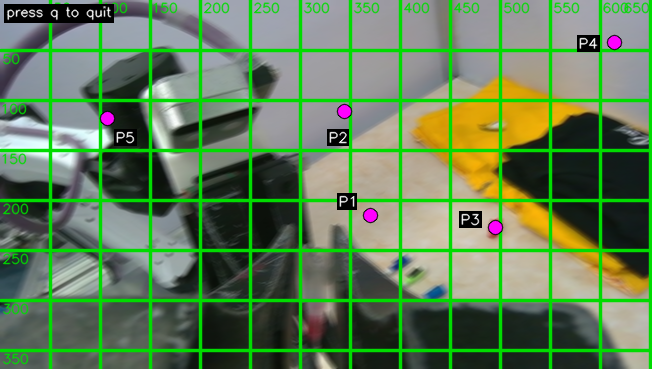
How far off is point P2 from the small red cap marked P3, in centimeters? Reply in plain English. Straight-line distance, the small red cap marked P3 to point P2: 47.8 centimeters.
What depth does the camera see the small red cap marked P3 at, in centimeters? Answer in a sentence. In camera coordinates, the small red cap marked P3 has a depth of 54.5 centimeters.
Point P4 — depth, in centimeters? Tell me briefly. Point P4 lies at roughly 53.7 centimeters from the camera.
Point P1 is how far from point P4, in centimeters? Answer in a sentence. Point P4 and point P1 sit about 50.0 centimeters from each other.
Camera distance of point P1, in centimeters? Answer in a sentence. Looking through the camera, point P1 is about 67.1 centimeters away.
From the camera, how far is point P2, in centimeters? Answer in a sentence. Relative to the camera, point P2 sits at a depth of 86.8 centimeters.
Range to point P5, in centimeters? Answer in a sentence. The photo places point P5 at a depth of 21.2 centimeters.
